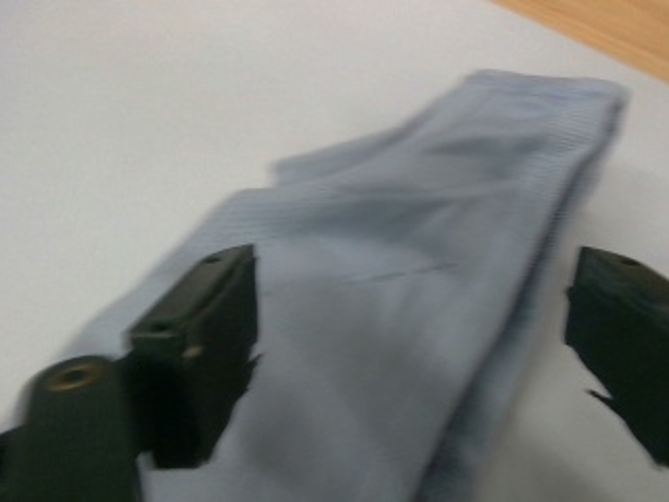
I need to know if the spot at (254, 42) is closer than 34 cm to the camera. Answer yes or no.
Yes.
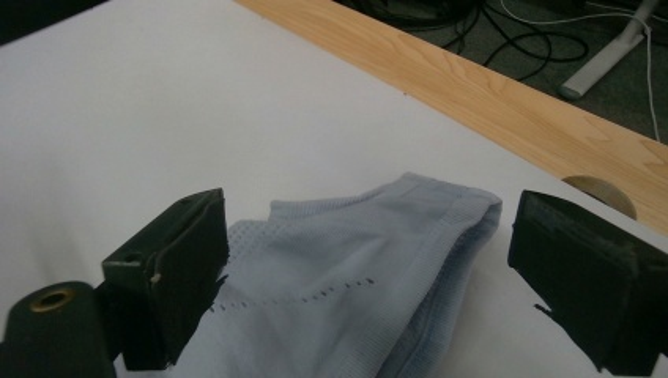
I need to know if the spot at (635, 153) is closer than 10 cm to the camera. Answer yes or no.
No.
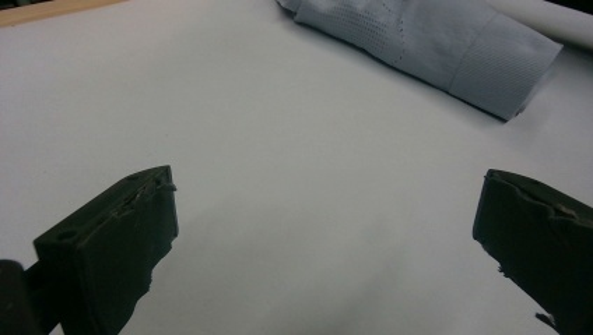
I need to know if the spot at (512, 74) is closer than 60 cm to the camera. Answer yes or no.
Yes.
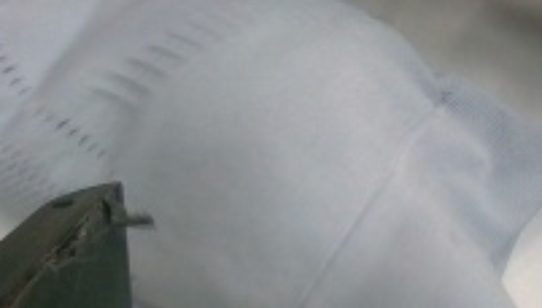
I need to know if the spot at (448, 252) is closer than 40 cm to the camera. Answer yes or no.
Yes.
